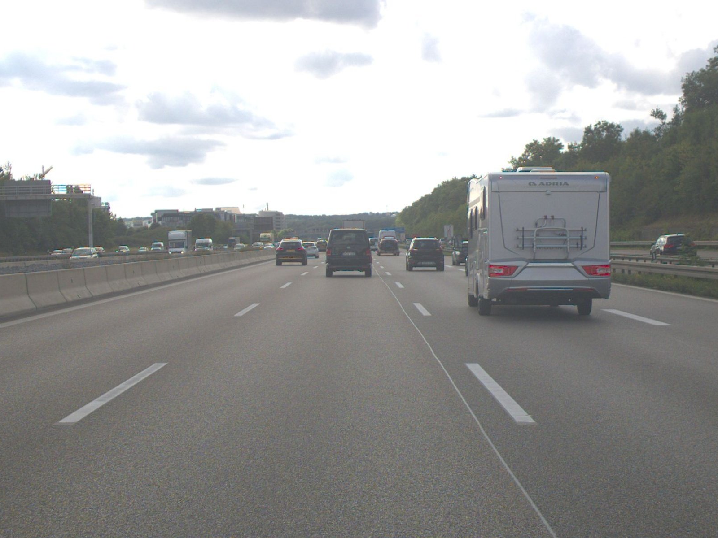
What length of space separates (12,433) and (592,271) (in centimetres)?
1680

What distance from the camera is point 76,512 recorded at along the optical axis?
8.47 meters

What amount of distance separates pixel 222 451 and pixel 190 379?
18.1 ft

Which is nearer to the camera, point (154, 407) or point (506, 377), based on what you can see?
point (154, 407)

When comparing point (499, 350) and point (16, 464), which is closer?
point (16, 464)

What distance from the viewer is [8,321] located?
27110 millimetres

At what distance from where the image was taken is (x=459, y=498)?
29.2 feet

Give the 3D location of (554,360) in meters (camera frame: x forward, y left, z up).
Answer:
(18.74, -2.39, -1.10)

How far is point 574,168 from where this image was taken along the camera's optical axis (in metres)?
27.3

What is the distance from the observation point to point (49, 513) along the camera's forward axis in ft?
27.4

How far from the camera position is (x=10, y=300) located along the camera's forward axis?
1177 inches

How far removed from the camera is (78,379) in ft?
53.0

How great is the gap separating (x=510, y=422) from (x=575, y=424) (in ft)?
1.77

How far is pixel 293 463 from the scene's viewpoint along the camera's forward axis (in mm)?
10306

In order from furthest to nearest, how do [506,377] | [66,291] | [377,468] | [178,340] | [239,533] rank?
[66,291]
[178,340]
[506,377]
[377,468]
[239,533]

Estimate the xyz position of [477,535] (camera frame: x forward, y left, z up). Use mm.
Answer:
(7733, -596, -1333)

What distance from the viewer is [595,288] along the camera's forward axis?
27097 millimetres

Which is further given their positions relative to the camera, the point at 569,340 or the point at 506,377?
the point at 569,340

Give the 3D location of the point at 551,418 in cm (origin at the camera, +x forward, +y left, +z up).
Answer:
(1283, -160, -124)

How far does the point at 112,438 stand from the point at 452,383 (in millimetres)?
5259

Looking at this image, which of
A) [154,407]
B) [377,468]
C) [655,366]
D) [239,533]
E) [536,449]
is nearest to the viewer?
[239,533]

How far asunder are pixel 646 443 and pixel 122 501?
423cm

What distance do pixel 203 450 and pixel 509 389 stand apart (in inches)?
199
